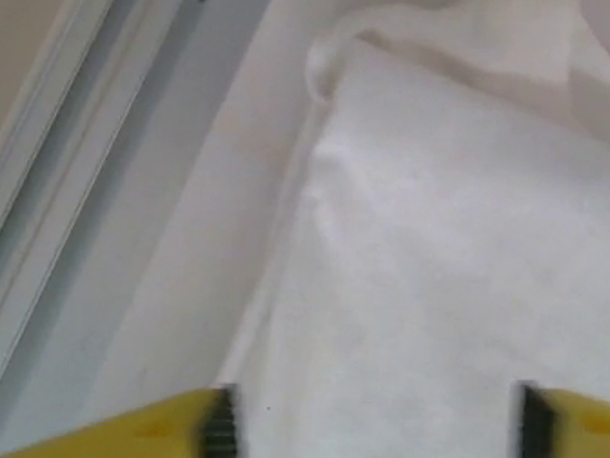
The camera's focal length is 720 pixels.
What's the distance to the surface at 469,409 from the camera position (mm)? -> Approximately 194 mm.
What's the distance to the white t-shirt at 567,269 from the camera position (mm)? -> Approximately 193 mm.
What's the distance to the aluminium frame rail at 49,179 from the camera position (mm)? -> Approximately 233 mm.
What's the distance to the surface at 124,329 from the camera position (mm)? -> Approximately 211 mm.
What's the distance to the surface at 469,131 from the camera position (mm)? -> Approximately 200 mm.
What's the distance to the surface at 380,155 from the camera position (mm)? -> Approximately 203 mm.
